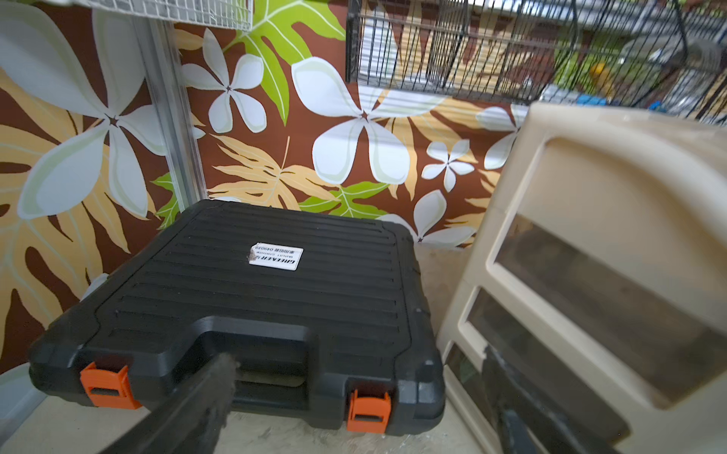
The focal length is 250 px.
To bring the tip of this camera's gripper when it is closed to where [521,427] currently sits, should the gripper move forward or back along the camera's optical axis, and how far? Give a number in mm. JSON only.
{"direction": "back", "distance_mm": 17}

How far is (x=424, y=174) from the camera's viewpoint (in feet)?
1.62

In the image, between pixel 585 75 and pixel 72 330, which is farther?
pixel 585 75

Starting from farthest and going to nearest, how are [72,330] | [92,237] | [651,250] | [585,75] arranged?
[585,75]
[92,237]
[72,330]
[651,250]

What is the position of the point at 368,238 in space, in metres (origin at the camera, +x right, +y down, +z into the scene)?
(0.012, 0.021, 0.391)

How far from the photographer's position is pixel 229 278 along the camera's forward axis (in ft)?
0.94

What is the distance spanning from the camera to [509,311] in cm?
20.8

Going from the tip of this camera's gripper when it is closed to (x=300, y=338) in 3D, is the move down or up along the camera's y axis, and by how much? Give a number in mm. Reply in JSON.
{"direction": "down", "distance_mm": 55}

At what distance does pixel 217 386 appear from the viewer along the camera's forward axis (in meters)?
0.09

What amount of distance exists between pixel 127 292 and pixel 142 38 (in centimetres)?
32.8

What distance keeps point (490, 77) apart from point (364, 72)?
0.663 ft

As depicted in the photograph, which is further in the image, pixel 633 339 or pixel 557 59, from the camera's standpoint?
pixel 557 59

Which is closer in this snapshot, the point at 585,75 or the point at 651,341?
the point at 651,341

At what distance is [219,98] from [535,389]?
0.51m

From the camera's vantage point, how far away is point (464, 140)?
1.506 feet

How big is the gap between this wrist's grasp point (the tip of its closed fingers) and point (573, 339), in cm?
16.4

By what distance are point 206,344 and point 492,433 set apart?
298 mm

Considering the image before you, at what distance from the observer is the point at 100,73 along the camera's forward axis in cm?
31.0

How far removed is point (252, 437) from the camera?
0.24 metres

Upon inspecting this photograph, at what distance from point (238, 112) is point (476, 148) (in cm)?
42.7

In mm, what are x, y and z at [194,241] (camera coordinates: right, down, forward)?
(-215, 22, 329)

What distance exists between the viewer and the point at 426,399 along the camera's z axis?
0.716ft

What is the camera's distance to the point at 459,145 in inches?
18.28

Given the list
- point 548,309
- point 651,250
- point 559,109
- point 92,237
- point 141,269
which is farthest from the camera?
point 92,237

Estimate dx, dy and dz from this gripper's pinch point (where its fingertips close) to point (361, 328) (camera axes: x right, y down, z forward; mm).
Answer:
(1, 50, 161)

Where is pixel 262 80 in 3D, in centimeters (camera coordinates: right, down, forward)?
(-16.0, -21.6, 41.1)

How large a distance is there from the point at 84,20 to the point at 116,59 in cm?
4.5
